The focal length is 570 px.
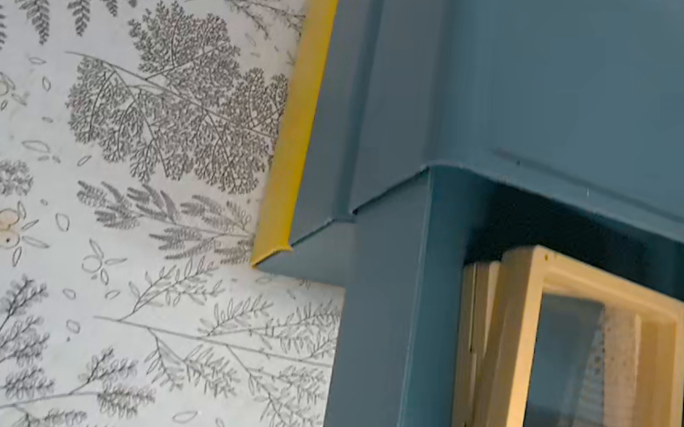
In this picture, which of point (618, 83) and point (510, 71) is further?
point (618, 83)

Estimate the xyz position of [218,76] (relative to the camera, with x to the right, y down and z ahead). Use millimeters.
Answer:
(-72, -81, 379)

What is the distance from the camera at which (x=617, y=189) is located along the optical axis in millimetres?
190

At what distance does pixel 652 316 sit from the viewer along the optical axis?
237 mm

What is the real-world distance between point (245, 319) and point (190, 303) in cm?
3.1

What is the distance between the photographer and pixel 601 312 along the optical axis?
24.5 centimetres

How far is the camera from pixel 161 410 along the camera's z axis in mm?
336

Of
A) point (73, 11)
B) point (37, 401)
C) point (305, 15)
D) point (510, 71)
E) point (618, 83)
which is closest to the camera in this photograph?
point (510, 71)

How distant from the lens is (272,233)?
0.321 m

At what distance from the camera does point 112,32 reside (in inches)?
14.19

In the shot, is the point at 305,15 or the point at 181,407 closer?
the point at 181,407

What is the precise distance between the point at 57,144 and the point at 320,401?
0.195 metres

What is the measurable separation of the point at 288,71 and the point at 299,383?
0.187 metres

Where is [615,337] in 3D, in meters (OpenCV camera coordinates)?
(0.126, 0.054, 0.246)

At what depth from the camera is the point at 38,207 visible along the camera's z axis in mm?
334

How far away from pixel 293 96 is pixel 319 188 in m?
0.126

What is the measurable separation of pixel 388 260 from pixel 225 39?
0.243 meters

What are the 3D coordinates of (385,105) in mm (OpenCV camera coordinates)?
(18, -38, 212)

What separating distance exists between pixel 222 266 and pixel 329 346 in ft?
0.259

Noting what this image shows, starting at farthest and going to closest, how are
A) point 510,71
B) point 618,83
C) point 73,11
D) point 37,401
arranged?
point 73,11 → point 37,401 → point 618,83 → point 510,71

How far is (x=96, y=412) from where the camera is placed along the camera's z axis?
327 millimetres

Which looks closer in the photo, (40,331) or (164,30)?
(40,331)

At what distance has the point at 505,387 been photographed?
7.99 inches
